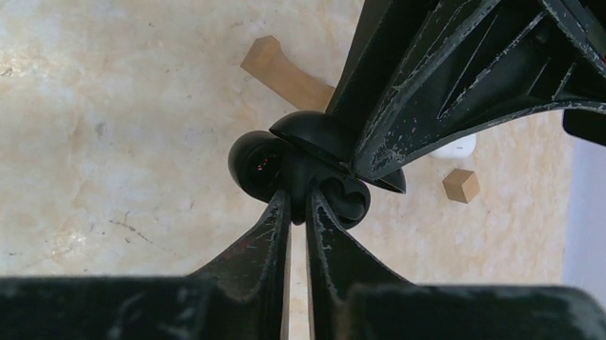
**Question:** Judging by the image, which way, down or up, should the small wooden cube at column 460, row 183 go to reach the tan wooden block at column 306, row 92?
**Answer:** up

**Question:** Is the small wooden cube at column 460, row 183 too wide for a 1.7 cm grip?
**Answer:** yes

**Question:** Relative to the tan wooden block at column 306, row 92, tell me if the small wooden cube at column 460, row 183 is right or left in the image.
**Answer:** right

